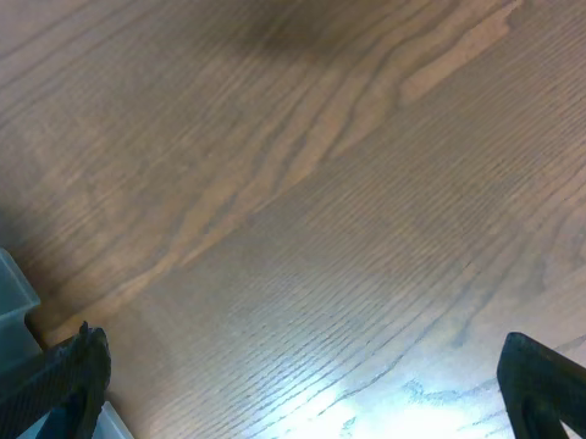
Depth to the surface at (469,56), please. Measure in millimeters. 303 mm
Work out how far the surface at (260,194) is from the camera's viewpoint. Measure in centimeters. 32 cm
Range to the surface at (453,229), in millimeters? 306 mm
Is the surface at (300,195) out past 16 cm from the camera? yes
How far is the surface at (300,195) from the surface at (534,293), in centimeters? 20 cm
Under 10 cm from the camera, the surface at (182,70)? no
